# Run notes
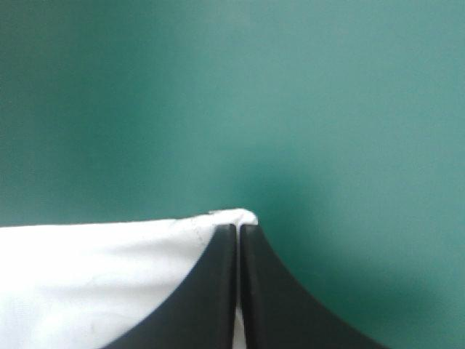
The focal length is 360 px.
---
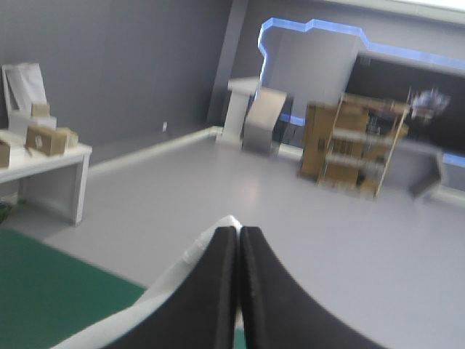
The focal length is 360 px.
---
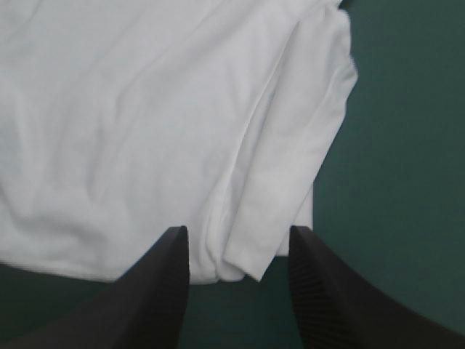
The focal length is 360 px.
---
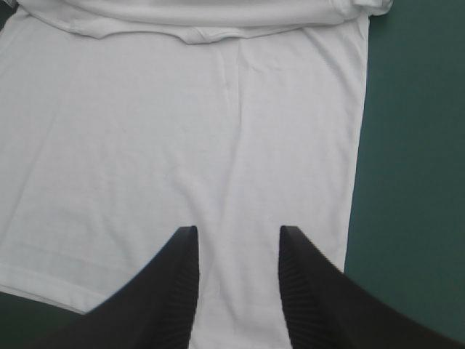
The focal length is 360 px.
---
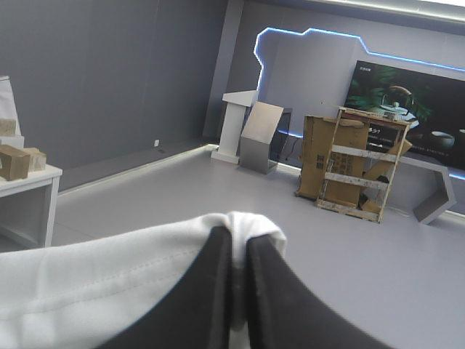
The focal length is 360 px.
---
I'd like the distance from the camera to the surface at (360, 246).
355.2 centimetres
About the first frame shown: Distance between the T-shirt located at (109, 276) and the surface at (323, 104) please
9.8 centimetres
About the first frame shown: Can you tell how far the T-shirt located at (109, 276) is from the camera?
12.7 centimetres
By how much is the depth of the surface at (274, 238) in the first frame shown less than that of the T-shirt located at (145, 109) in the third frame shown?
16.3 centimetres
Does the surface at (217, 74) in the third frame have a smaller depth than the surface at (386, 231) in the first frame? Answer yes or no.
no
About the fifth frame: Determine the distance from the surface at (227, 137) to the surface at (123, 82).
226.3 centimetres
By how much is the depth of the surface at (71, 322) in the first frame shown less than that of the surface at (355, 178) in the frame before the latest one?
25.1 centimetres
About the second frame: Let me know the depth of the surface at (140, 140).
481.9 centimetres
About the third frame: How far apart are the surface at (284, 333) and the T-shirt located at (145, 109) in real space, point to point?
19.6 centimetres
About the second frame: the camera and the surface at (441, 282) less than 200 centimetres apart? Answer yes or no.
no
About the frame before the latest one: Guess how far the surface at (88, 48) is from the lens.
49.9 centimetres
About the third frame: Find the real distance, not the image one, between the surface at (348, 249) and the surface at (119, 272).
16.5 centimetres
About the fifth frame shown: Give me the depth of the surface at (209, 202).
384.8 centimetres
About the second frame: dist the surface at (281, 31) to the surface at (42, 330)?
600.7 centimetres
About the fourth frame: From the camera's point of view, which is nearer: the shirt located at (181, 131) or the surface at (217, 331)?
the surface at (217, 331)
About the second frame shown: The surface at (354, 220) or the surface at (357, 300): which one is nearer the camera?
the surface at (357, 300)
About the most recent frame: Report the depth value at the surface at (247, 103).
575.8 centimetres
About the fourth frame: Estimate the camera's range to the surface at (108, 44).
49.8 centimetres
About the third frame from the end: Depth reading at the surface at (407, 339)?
6.0 centimetres
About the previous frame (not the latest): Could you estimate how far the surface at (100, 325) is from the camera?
6.6 centimetres
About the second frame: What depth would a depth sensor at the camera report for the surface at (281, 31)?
607.9 centimetres
